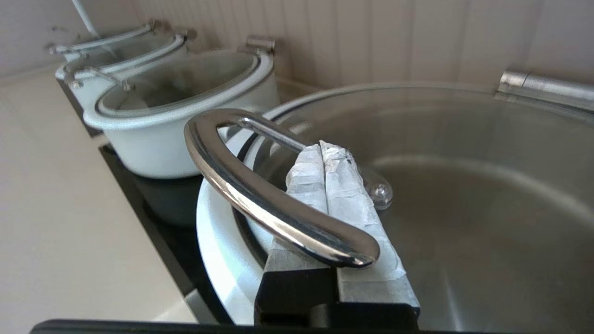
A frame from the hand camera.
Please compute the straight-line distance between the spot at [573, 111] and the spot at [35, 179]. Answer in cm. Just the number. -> 81.5
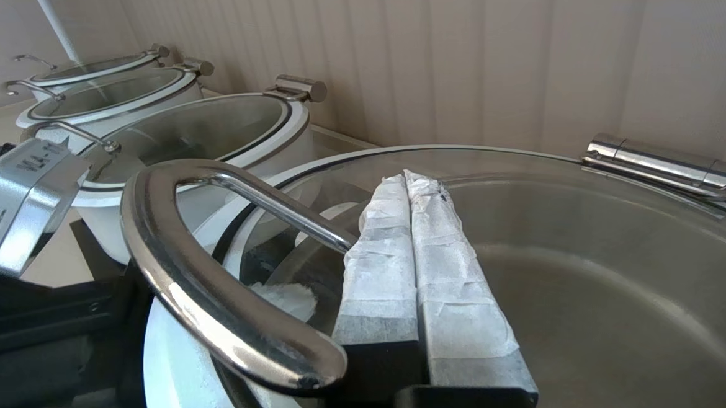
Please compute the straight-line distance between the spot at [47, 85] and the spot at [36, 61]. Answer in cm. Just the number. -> 46.6
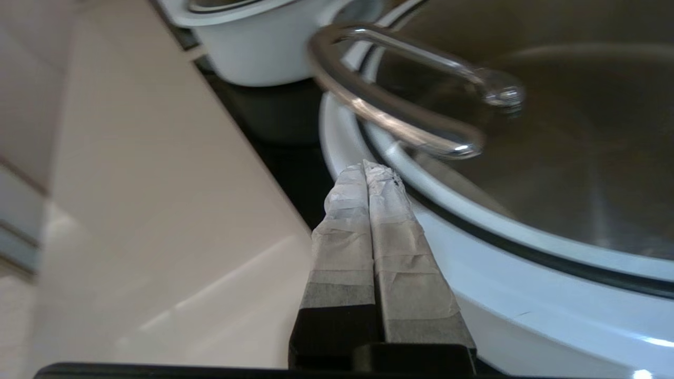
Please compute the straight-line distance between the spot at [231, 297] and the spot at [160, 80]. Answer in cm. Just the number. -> 53.2
